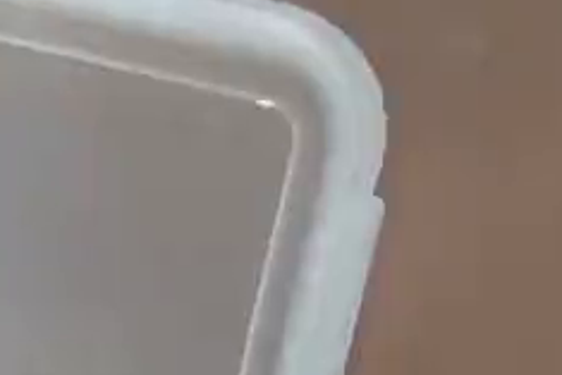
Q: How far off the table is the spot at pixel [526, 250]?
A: ~0.0 centimetres
